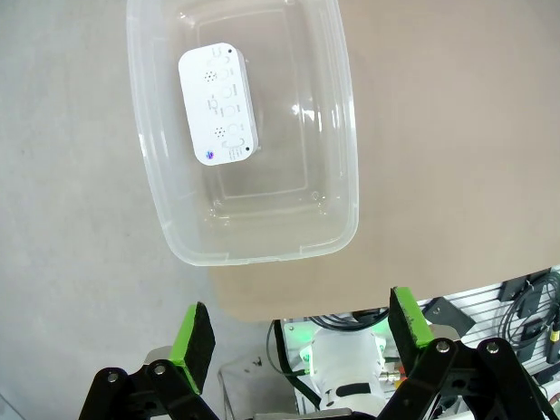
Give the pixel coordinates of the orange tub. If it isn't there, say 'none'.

none

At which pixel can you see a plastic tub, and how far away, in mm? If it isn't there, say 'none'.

<341, 171>, 344 mm

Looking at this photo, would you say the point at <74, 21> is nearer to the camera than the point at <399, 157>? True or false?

false

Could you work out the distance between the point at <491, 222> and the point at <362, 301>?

That's roughly 237 mm.

